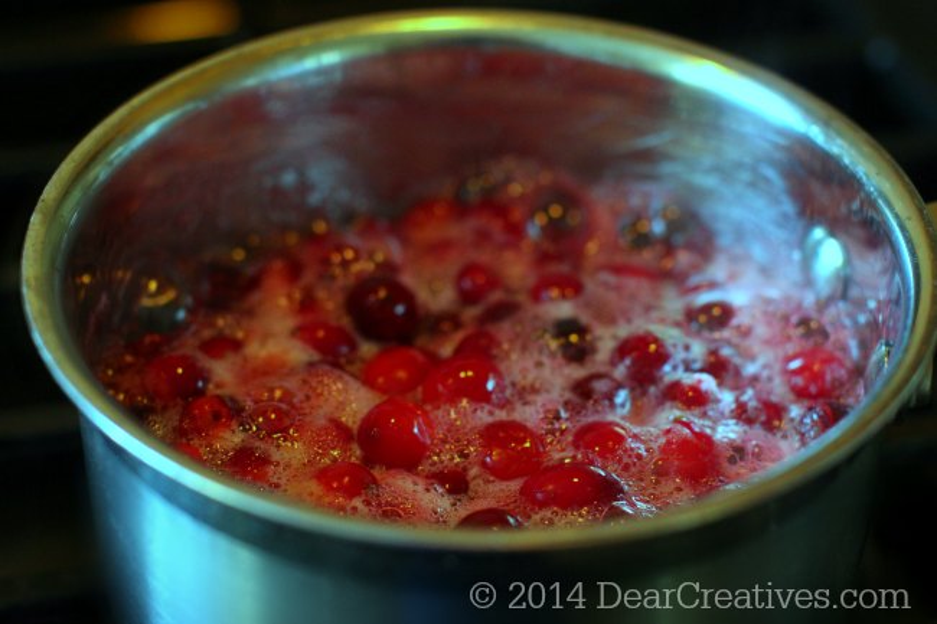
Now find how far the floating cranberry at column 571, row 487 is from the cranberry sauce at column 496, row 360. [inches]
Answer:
2.6 in
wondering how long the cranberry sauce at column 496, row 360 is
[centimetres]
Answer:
15.6 cm
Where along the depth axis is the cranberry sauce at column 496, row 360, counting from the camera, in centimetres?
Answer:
40.5 cm
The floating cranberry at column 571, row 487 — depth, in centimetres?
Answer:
34.5 cm
